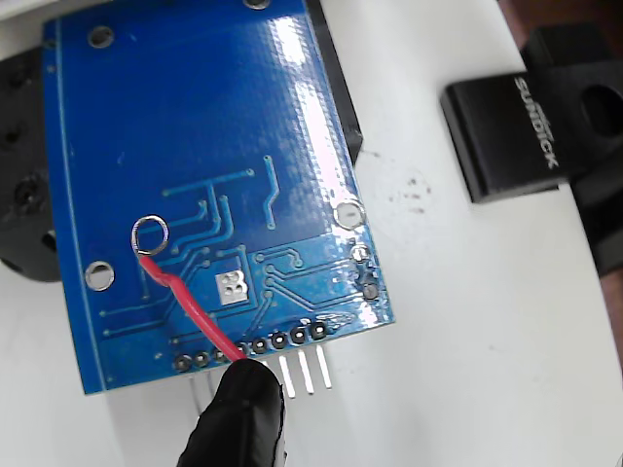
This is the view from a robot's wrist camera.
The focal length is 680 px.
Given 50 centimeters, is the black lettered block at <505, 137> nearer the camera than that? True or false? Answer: true
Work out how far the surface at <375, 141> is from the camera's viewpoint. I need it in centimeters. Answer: About 27.3 centimeters from the camera.
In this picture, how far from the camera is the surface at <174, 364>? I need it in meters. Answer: Approximately 0.168 meters.
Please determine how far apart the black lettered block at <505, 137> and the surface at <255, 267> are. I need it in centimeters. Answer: The distance is about 13.6 centimeters.
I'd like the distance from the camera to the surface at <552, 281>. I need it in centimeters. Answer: Depth: 26.6 centimeters.
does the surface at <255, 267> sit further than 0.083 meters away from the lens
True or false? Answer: true
